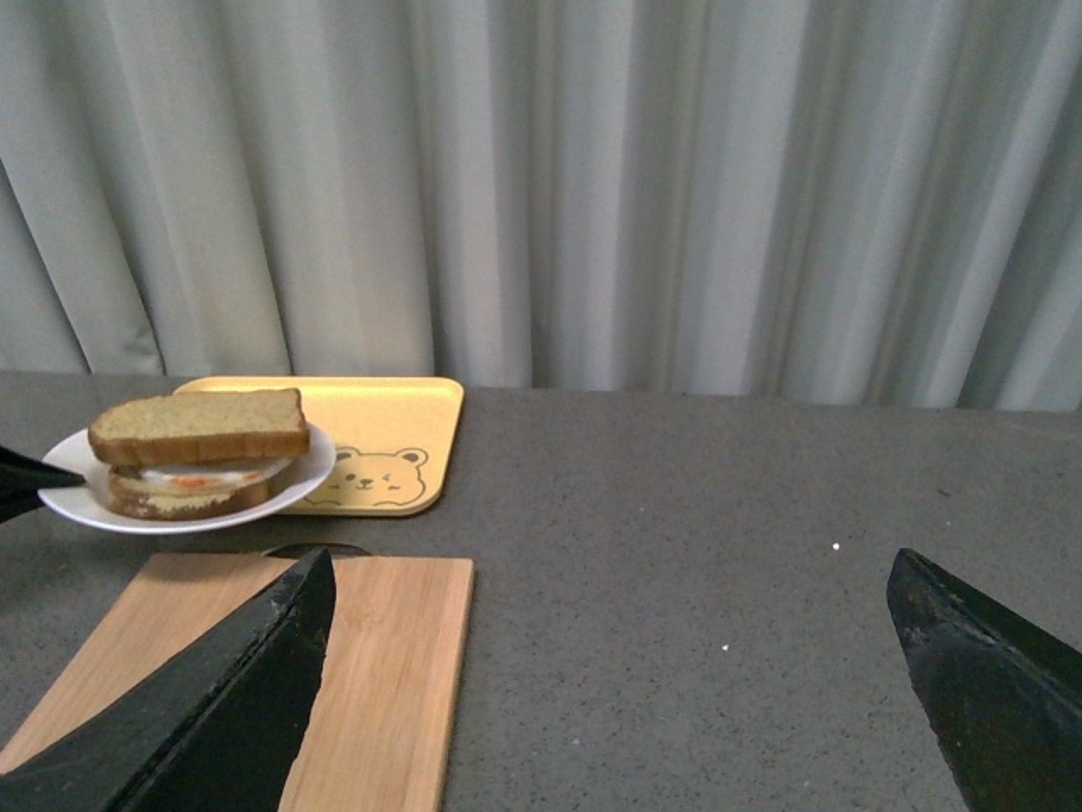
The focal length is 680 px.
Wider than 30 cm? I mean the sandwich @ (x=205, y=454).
no
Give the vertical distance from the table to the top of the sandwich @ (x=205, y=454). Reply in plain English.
It reaches 9.9 cm.
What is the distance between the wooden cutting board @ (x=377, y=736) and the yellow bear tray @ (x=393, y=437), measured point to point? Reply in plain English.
I get 33.8 cm.
